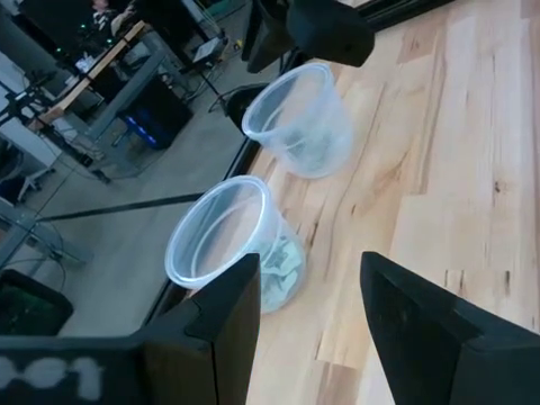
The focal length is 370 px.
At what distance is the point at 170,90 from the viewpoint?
3.34 metres

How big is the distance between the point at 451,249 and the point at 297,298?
0.422 ft

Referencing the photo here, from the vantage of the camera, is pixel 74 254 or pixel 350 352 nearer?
pixel 350 352

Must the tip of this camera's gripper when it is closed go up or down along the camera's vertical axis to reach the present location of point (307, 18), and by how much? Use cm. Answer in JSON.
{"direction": "up", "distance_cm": 14.1}

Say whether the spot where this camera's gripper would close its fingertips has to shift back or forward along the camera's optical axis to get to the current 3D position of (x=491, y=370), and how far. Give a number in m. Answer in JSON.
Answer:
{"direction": "back", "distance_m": 0.058}

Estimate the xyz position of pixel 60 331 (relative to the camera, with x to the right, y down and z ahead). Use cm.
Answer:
(-132.5, 81.5, 231.4)

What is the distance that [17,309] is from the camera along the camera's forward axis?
2186 millimetres

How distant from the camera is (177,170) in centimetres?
287.5

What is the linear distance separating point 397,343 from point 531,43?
38.2 cm

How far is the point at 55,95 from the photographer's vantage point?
315.6 centimetres

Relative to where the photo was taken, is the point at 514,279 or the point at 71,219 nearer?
the point at 514,279

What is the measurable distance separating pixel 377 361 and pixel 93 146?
11.119 feet

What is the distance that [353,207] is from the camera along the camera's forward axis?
1.109 ft

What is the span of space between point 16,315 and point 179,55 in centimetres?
277.9

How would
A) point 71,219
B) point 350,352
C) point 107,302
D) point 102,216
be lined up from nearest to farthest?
point 350,352, point 107,302, point 102,216, point 71,219

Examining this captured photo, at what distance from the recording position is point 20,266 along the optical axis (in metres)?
2.59

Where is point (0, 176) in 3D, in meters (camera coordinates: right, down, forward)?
(-3.285, -0.322, 4.501)

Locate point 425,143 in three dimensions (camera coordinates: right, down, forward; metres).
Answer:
(0.145, -0.055, 0.335)

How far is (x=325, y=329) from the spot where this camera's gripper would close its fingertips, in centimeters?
18.4

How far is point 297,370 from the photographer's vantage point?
0.873ft

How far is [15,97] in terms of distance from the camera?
10.924 ft

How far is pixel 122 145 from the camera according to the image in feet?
11.23

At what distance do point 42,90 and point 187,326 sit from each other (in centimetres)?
381.4

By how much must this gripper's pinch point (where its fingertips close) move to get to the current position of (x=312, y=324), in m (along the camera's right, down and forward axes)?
(0.020, 0.076, 0.175)

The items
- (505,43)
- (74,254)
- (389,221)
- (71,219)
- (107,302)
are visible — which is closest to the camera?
(389,221)

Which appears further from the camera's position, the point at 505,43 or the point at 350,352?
the point at 505,43
